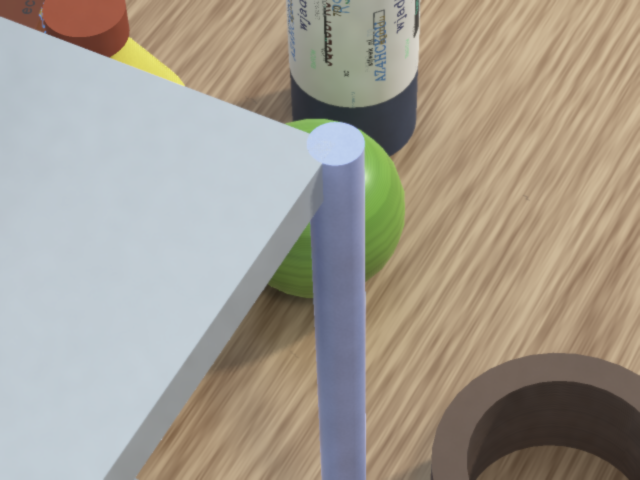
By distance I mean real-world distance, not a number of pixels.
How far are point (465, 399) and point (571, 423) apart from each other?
5.4cm

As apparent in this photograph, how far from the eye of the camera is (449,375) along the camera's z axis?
2.404ft

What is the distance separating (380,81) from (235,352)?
0.14 m

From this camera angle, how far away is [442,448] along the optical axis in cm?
65.4

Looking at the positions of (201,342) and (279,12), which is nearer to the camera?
(201,342)

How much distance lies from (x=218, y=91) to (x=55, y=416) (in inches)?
17.56

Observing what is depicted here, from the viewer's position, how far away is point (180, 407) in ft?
1.40

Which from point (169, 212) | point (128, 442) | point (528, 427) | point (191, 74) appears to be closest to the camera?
point (128, 442)

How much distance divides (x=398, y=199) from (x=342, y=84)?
0.224 ft

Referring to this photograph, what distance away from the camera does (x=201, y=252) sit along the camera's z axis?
1.443ft

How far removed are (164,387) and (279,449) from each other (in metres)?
0.30

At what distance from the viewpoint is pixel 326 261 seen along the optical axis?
1.612 ft

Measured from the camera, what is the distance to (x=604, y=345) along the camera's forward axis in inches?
29.16

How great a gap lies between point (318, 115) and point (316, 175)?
0.33 metres

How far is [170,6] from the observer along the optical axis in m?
0.88

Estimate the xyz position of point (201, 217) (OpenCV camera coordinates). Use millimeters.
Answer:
(-31, -6, 447)

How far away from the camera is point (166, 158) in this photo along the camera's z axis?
18.12 inches

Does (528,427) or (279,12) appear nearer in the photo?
(528,427)

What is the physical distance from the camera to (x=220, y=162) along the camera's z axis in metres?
0.46

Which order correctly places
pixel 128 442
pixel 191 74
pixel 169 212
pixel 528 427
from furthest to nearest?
pixel 191 74
pixel 528 427
pixel 169 212
pixel 128 442

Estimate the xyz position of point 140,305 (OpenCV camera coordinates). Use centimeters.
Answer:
(-4.5, 1.6, 43.0)

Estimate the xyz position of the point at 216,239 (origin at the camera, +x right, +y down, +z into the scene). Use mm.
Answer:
(-27, 0, 442)
